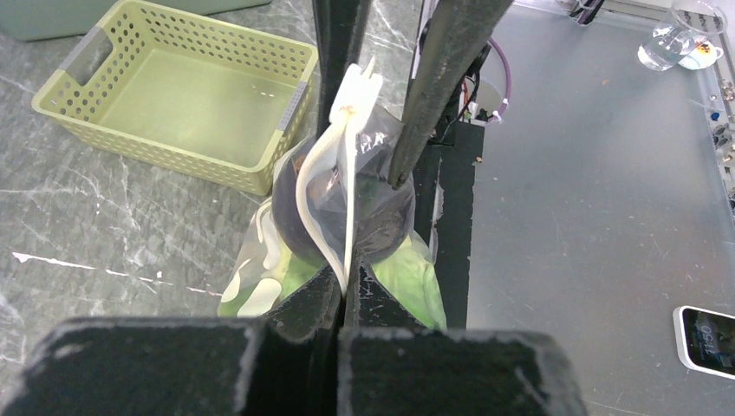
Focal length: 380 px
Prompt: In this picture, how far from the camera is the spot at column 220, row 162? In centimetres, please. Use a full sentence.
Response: Relative to the camera, the spot at column 220, row 162 sits at a depth of 42.8 cm.

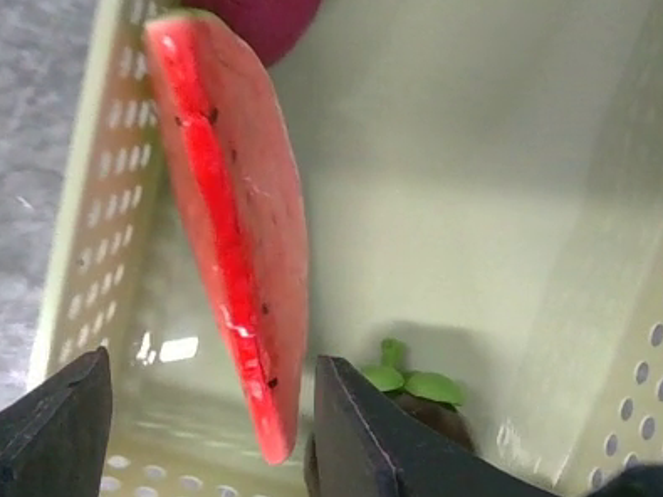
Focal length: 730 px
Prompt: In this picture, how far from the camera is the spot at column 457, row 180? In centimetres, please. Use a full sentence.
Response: Relative to the camera, the spot at column 457, row 180 sits at a depth of 28.2 cm.

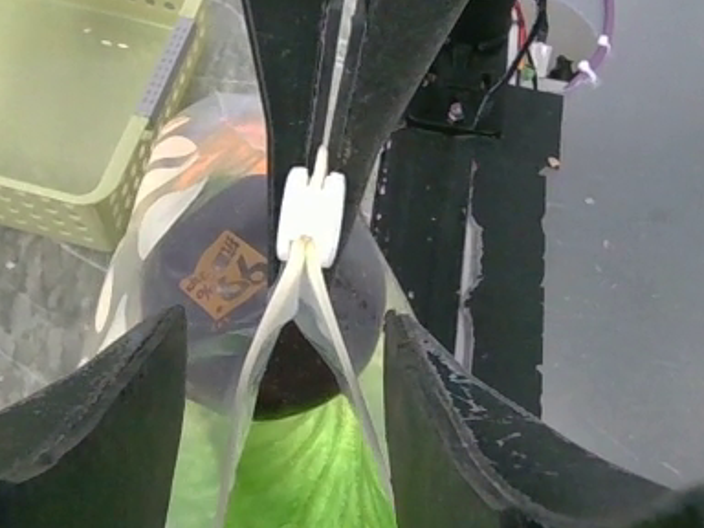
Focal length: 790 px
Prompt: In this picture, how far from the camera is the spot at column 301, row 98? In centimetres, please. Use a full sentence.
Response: Relative to the camera, the spot at column 301, row 98 sits at a depth of 12.8 cm.

